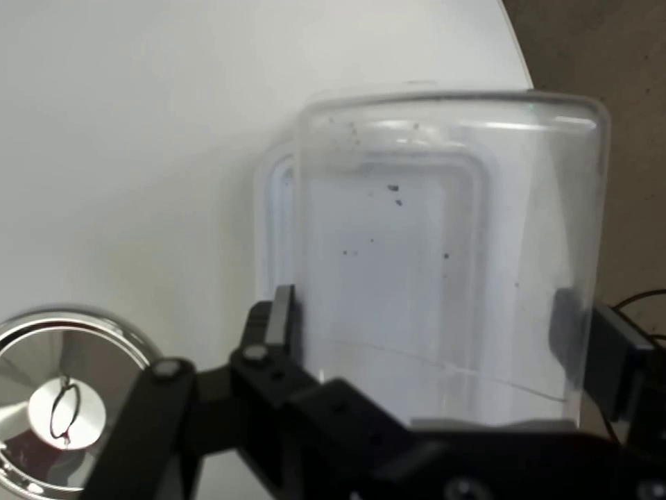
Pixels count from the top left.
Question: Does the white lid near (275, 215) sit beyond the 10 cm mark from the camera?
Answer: yes

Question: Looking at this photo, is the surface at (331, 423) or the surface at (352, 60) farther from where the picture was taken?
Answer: the surface at (352, 60)

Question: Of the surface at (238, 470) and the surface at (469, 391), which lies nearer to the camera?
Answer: the surface at (469, 391)

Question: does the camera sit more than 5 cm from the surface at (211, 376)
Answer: yes

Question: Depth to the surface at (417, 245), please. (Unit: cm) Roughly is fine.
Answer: 20 cm

